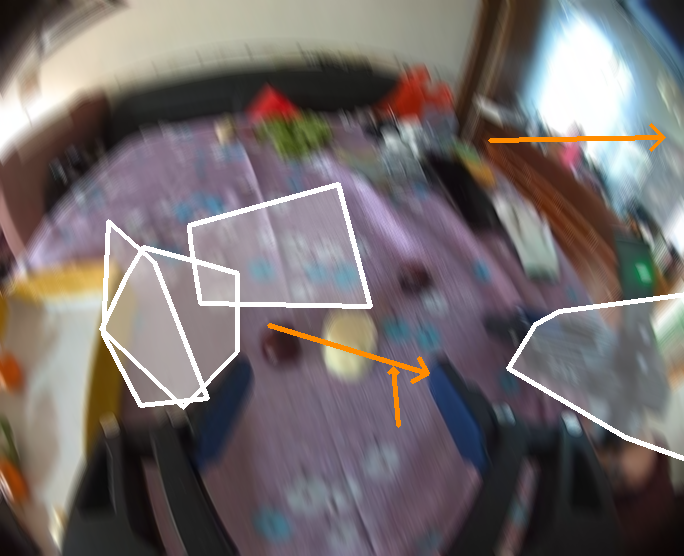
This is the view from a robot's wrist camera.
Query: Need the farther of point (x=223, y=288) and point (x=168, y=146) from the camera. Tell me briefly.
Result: Point (x=168, y=146), it's more distant.
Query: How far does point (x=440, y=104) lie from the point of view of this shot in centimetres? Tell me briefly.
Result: The camera is 88.4 cm from point (x=440, y=104).
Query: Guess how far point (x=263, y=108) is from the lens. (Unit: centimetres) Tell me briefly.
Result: Roughly 80.9 cm from the viewpoint.
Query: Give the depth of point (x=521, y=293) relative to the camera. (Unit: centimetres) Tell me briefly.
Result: It's roughly 24.5 cm from the lens.
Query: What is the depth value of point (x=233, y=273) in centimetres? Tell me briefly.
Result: That's 21.4 cm.
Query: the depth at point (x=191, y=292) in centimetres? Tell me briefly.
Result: About 19.4 cm.
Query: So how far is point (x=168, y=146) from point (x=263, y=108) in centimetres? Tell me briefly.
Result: Just about 59.2 cm.
